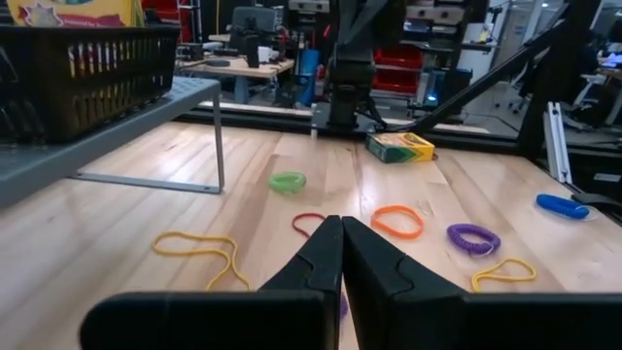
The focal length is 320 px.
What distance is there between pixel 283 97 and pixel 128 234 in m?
2.064

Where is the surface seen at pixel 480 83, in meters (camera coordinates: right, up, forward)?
(0.299, 0.170, 0.560)

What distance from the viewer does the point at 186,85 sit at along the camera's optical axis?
312 mm

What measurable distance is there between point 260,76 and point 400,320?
1791 millimetres

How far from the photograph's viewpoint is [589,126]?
3.503 metres

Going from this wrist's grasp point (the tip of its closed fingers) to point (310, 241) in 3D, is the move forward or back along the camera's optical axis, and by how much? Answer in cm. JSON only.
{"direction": "back", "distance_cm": 2.6}

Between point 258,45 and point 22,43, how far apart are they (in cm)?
189.5

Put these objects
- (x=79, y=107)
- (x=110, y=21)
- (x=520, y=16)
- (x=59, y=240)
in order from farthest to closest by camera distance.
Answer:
1. (x=520, y=16)
2. (x=59, y=240)
3. (x=110, y=21)
4. (x=79, y=107)

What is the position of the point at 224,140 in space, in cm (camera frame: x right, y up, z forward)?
(-16.1, 6.8, 56.8)

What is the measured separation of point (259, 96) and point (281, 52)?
58.5 centimetres

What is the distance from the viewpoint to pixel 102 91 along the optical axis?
171 millimetres

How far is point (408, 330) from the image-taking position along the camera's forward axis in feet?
0.166

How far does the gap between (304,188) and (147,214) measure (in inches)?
7.54

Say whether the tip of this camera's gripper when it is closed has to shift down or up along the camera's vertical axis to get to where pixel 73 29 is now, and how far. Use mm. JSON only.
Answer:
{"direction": "up", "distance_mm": 86}

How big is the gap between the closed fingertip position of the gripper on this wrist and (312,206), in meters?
0.275

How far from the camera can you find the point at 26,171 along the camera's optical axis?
0.134 metres

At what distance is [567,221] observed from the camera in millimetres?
398

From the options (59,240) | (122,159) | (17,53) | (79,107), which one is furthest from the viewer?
(122,159)

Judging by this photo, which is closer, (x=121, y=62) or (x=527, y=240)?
(x=121, y=62)

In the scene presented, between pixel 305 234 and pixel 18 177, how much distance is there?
0.239m

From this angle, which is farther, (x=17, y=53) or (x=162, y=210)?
(x=162, y=210)

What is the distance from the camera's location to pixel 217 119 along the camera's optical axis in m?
0.357

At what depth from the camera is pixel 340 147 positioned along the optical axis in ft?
1.897

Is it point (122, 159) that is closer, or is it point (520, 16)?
point (122, 159)

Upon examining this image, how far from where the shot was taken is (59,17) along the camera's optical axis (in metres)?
0.206

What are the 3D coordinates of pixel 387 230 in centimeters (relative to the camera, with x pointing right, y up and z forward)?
(8.2, -5.9, 34.9)

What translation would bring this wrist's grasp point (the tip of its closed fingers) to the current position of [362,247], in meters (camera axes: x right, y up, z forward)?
(0.002, 0.001, -0.030)
